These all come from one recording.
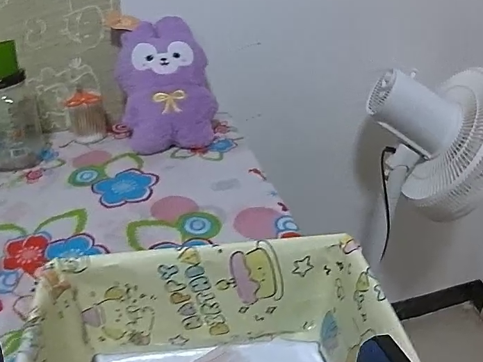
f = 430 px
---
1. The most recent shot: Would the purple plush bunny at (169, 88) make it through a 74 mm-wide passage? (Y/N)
N
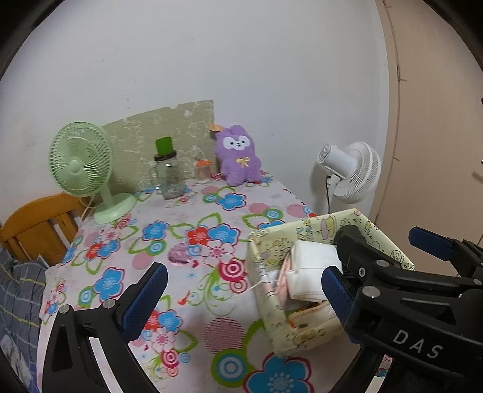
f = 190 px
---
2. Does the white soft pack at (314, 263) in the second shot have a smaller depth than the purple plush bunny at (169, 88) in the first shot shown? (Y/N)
Y
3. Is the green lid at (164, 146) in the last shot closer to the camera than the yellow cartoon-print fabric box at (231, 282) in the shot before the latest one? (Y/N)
N
